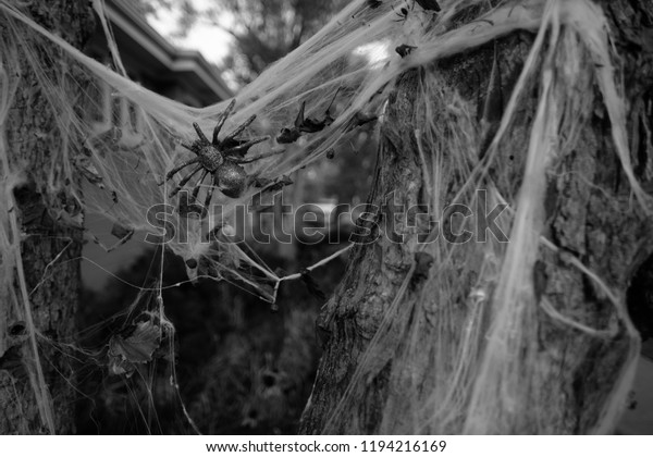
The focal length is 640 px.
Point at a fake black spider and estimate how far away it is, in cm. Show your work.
Position in the image: (220, 160)
Endpoints: (170, 197), (255, 118)
Apparent span = √((255 − 170)² + (197 − 118)²) = 116 px
Actual span ≈ 13.0 cm
Depth = focal length × actual span / apparent span = 640 × 13.0 / 116 = 71.7 cm
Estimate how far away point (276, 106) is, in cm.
72.5
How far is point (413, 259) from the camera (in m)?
0.553
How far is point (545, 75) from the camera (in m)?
0.517
